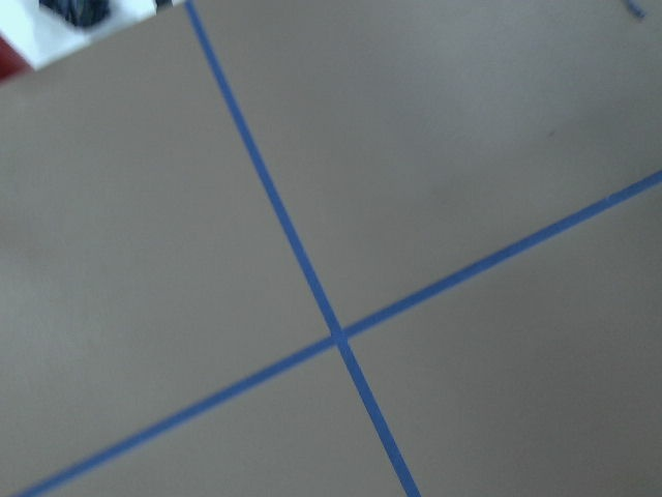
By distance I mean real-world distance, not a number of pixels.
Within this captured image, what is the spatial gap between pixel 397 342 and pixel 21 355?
0.333m

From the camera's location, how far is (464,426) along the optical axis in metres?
0.383

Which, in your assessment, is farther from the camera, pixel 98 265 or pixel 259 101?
pixel 259 101

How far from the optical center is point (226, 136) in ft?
1.543

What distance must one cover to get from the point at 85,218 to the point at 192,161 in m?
0.116

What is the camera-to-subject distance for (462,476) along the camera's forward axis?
373mm

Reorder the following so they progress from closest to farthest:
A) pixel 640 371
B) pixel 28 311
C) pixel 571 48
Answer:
1. pixel 640 371
2. pixel 28 311
3. pixel 571 48

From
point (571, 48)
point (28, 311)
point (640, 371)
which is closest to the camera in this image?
point (640, 371)

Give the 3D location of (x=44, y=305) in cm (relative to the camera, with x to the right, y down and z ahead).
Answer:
(-26.1, 5.0, 43.7)

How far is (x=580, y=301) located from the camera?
402 millimetres

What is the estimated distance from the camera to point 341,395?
15.61 inches

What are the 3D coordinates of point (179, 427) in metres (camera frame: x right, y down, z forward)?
(-0.126, 0.146, 0.399)

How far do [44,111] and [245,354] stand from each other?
0.334 m

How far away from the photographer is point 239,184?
455 mm

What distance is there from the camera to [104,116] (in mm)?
488

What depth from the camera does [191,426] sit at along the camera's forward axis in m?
0.399

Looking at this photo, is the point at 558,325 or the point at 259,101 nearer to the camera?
the point at 558,325

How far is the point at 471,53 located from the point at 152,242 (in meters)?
0.358

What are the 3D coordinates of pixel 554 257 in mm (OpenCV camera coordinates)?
(192, 5, 414)

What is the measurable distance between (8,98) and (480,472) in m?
0.579

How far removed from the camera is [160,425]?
1.315ft

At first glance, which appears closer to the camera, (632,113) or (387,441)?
(387,441)

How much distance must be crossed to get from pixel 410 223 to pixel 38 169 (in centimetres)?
36.9
